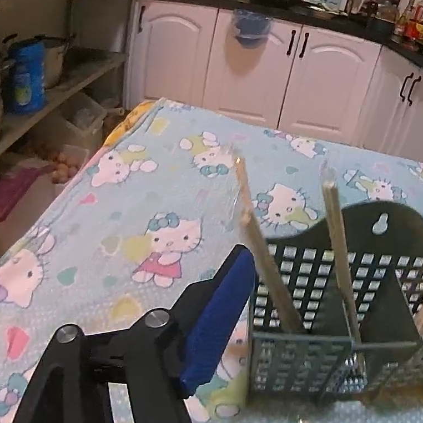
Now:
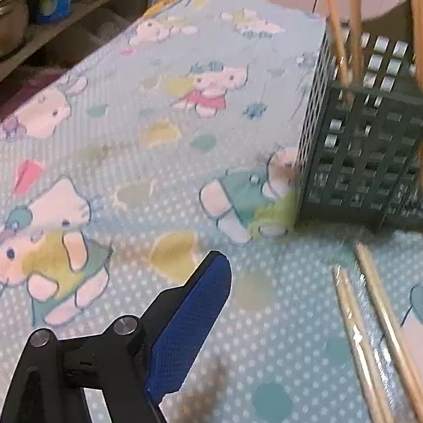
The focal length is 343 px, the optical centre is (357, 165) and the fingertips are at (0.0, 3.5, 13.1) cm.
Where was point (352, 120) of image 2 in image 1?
[277, 351]
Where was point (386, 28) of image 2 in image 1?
[311, 240]
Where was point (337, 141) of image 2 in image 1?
[270, 357]
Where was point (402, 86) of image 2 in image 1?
[329, 295]
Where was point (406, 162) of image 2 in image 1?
[333, 368]
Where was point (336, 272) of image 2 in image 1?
out of view
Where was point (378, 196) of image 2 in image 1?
[314, 384]
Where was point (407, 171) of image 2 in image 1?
[336, 371]
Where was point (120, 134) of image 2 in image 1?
[90, 307]
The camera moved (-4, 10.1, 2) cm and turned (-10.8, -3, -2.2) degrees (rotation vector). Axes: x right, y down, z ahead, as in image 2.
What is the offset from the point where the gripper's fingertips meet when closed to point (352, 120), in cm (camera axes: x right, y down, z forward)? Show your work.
Same point in image 1: (277, 351)
Lens distortion: too large to triangulate
Depth ≈ 18.5 cm
Right of the camera = (x - centre x) * depth / focal length = (352 - 357) * 18.5 / 343 = -0.3 cm
Down from the camera = (y - centre y) * depth / focal length = (120 - 165) * 18.5 / 343 = -2.4 cm
From the fingertips = (right, down, depth) - fingertips = (-0.3, -2.4, 18.5) - (0.0, 3.5, 13.1) = (-0.3, -5.9, 5.4) cm
Between the fingers? no
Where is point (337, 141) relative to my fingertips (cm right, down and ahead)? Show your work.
Same point in image 1: (270, 357)
Lens distortion: too large to triangulate
Depth ≈ 19.5 cm
Right of the camera = (x - centre x) * depth / focal length = (337 - 357) * 19.5 / 343 = -1.1 cm
Down from the camera = (y - centre y) * depth / focal length = (141 - 165) * 19.5 / 343 = -1.4 cm
From the fingertips = (right, down, depth) - fingertips = (-1.1, -1.4, 19.5) - (0.0, 3.5, 13.1) = (-1.1, -4.9, 6.4) cm
Between the fingers? no
